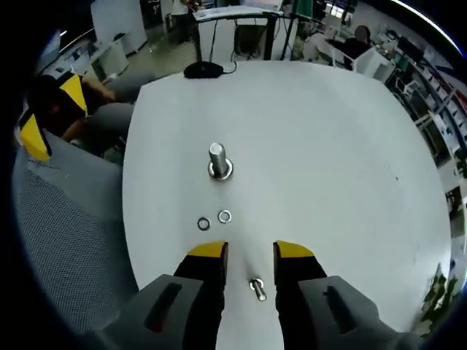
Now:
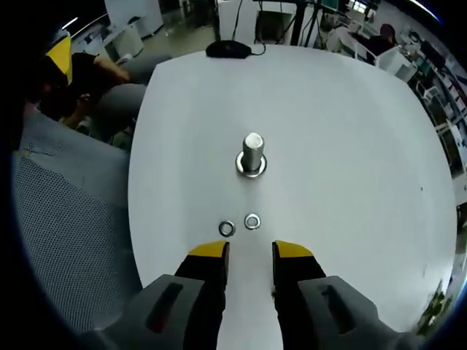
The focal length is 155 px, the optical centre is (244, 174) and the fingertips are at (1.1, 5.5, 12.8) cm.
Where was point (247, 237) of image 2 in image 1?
[222, 230]
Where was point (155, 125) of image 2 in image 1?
[142, 142]
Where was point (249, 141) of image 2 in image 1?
[212, 149]
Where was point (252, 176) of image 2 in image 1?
[222, 178]
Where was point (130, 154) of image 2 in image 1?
[123, 168]
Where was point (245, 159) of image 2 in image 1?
[214, 164]
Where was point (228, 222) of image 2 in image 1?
[205, 218]
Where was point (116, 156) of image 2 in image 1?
[110, 170]
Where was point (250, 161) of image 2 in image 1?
[218, 166]
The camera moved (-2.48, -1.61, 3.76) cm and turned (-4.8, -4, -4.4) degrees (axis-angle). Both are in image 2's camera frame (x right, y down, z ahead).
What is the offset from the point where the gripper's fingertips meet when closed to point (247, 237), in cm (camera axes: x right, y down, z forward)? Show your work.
Match in image 1: (222, 230)
Lens distortion: small
With the camera's turn undone = (222, 230) rotated by (4.8, 4, 4.4) degrees = (230, 214)
Disparity in y = 214 - 237 = -23 px
Pixels from centre = 214 - 174 = 40 px
Depth = (focal length * move down - pixels from centre * move ahead) / disparity = (155 * (-1.61) - 40 * 3.76) / (-23) = (-249.55 - 150.4) / (-23) = -399.95 / (-23) = 17.4 cm
Right of the camera ≈ 0.4 cm
Down from the camera ≈ 7.5 cm
From the fingertips = (right, down, depth) - fingertips = (0.4, 7.5, 17.4) - (1.1, 5.5, 12.8) = (-0.7, 2.0, 4.6) cm
Would closing now pinch that exact spot? no
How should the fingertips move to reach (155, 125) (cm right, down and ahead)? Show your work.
Match in image 1: (142, 142)
Lens distortion: too large to triangulate
Depth ≈ 22.2 cm
Right of the camera ≈ -15.2 cm
Down from the camera ≈ -8.5 cm
From the fingertips = (right, down, depth) - fingertips = (-15.2, -8.5, 22.2) - (1.1, 5.5, 12.8) = (-16.3, -14.0, 9.4) cm
Would closing now pinch that exact spot? no
